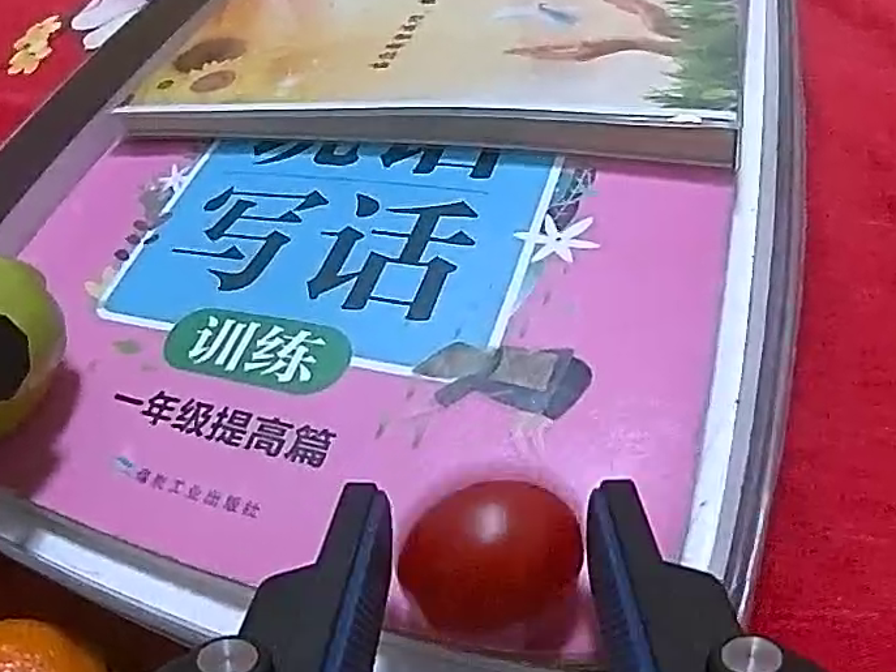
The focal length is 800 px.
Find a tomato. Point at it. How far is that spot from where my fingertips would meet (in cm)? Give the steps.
Where the fingertips would meet: pixel (502, 520), depth ≈ 12.9 cm
Tomato: pixel (492, 551), depth ≈ 10.8 cm
Forward = object depth − fingertip depth = 10.8 − 12.9 = -2.1 cm
Right of the fingertips ≈ -0.2 cm
Down from the fingertips ≈ -0.1 cm
Straight-line distance = √(forward² + right² + down²) = √((-2.1)² + (-0.2)² + (-0.1)²) = 2.1 cm
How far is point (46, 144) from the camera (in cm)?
23.3
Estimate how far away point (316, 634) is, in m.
0.081
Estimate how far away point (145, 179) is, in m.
0.240
